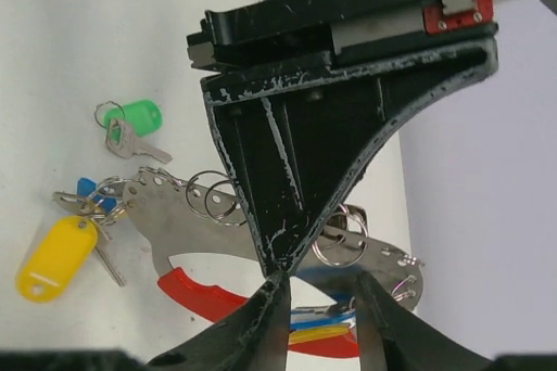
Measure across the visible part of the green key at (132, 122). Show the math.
Actual size ≈ 2.1 cm
Endpoints: (128, 104), (136, 135)
Size in pixels = √((136 - 128)² + (135 - 104)²) = 32 px
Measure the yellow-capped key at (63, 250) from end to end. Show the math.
Actual size ≈ 4.9 cm
Endpoints: (28, 298), (86, 219)
Size in pixels = √((86 - 28)² + (298 - 219)²) = 98 px
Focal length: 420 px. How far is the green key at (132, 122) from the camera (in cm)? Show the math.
Distance from the camera = focal length × actual size / size in pixels = 420 × 2.1 / 32 = 27.6 cm
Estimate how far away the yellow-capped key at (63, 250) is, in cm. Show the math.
Distance from the camera = focal length × actual size / size in pixels = 420 × 4.9 / 98 = 21.0 cm
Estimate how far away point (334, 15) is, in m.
0.126
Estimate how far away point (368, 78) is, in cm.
13.9
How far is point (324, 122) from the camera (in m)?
0.152
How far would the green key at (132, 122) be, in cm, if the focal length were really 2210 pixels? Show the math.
Distance from the camera = focal length × actual size / size in pixels = 2210 × 2.1 / 32 = 145.0 cm
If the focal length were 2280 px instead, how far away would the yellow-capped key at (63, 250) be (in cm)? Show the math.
Distance from the camera = focal length × actual size / size in pixels = 2280 × 4.9 / 98 = 114.0 cm
